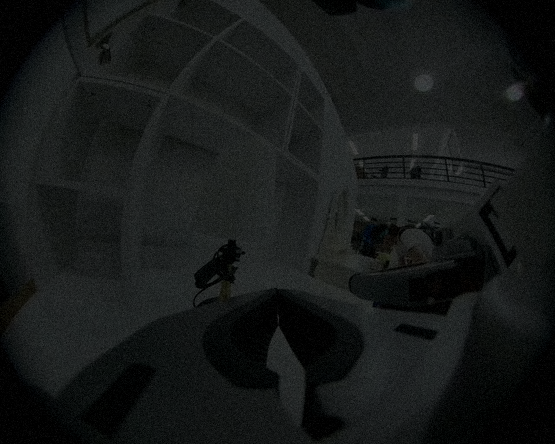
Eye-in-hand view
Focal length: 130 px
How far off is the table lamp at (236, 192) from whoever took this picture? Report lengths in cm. 18.4 centimetres
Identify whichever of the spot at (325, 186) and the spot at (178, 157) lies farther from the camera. the spot at (325, 186)
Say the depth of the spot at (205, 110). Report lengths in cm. 25.4 centimetres
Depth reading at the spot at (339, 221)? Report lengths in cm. 159.2 centimetres
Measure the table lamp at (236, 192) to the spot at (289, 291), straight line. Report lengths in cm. 14.9 centimetres
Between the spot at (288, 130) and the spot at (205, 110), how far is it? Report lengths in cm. 31.8 centimetres
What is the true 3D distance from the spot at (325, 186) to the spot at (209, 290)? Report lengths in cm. 121.7 centimetres
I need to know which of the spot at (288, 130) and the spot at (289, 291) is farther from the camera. the spot at (288, 130)
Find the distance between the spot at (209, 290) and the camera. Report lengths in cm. 35.0 centimetres
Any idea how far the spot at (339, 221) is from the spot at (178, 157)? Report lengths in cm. 169.6 centimetres
